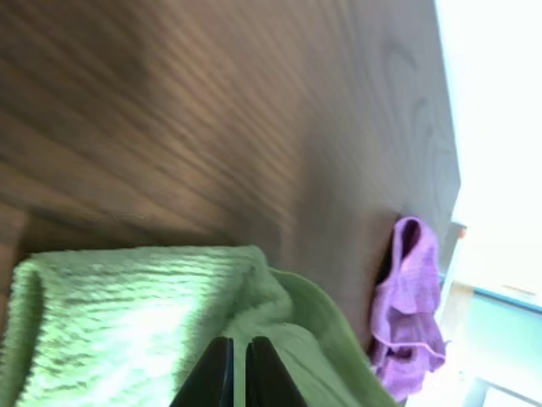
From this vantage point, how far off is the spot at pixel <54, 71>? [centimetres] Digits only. 11.7
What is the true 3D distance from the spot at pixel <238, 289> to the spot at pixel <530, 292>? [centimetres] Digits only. 208.3
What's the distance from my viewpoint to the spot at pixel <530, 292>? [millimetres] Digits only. 1930
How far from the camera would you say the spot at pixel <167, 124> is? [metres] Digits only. 0.161
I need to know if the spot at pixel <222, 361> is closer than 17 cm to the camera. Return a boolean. true
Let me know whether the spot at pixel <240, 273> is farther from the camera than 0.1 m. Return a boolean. true
